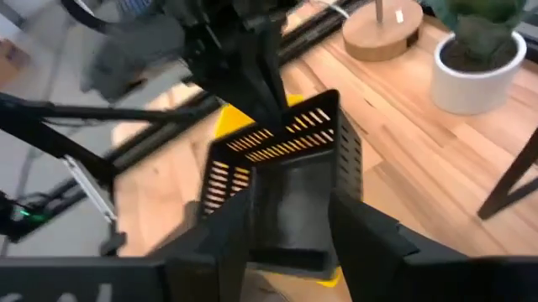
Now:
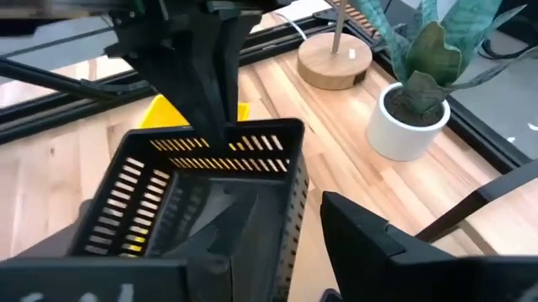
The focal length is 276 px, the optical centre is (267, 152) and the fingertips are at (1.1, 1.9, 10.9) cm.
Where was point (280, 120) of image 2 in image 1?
[321, 94]
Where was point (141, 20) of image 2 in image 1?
[204, 54]
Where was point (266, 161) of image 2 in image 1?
[320, 134]
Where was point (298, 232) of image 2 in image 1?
[361, 194]
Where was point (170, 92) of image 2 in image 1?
[234, 99]
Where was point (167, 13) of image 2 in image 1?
[219, 43]
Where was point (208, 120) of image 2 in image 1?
[266, 112]
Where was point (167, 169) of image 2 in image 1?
[246, 165]
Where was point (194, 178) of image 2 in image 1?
[268, 166]
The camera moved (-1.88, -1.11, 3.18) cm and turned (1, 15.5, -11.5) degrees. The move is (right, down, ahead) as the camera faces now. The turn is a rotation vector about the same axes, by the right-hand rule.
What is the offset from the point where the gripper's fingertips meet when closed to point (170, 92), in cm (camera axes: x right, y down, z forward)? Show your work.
In image 1: (234, 99)
Lens distortion: small, but the shift is too small to rely on once the turn is undone
Depth ≈ 15.2 cm
Right of the camera = (x - centre x) × depth / focal length = (170 - 267) × 15.2 / 276 = -5.3 cm
Down from the camera = (y - centre y) × depth / focal length = (92 - 152) × 15.2 / 276 = -3.3 cm
Offset = (right, down, depth) - fingertips = (-5.3, -3.3, 15.2) - (1.1, 1.9, 10.9) = (-6.4, -5.2, 4.3) cm
Between the fingers? no
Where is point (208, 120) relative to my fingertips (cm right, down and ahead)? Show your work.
In image 1: (266, 112)
Lens distortion: small
Without the rotation = (266, 112) rotated by (-1, -15.5, 11.5) degrees = (198, 109)
Shift in y = 109 - 120 = -11 px
Pixels from centre = 109 - 152 = -43 px
Depth = (focal length × move down - pixels from centre × move ahead) / shift = (276 × (-1.11) - (-43) × 3.18) / (-11) = (-306.36 - (-136.74)) / (-11) = -169.62 / (-11) = 15.4 cm
Right of the camera = (x - centre x) × depth / focal length = (208 - 267) × 15.4 / 276 = -3.3 cm
Down from the camera = (y - centre y) × depth / focal length = (120 - 152) × 15.4 / 276 = -1.8 cm
Offset = (right, down, depth) - fingertips = (-3.3, -1.8, 15.4) - (1.1, 1.9, 10.9) = (-4.4, -3.7, 4.5) cm
Between the fingers? no
